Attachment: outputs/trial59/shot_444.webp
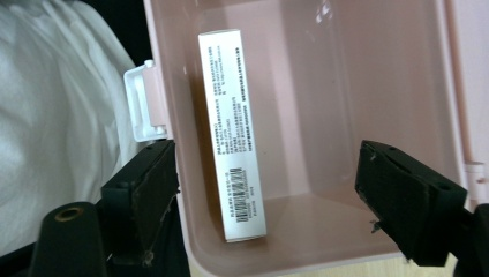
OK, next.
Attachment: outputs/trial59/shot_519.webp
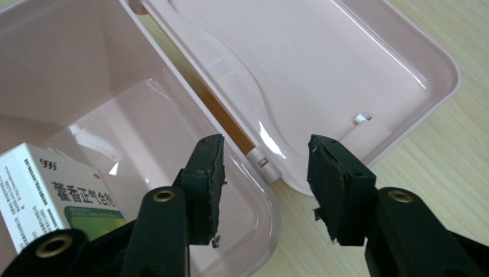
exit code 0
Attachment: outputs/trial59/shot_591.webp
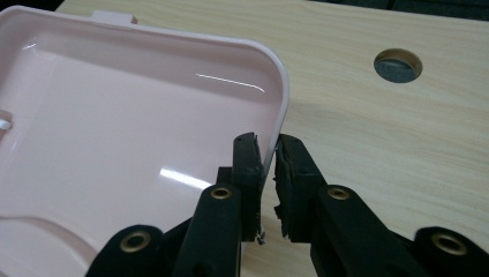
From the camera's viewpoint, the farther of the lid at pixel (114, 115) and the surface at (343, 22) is the surface at (343, 22).
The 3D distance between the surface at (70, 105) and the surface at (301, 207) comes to eight inches.
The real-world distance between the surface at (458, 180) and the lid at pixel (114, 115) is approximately twelve inches.
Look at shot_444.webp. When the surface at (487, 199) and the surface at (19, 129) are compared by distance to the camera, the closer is the surface at (487, 199).
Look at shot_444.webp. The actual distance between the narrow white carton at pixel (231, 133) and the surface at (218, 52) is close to two inches.
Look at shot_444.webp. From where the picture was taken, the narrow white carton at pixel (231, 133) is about seven inches away.
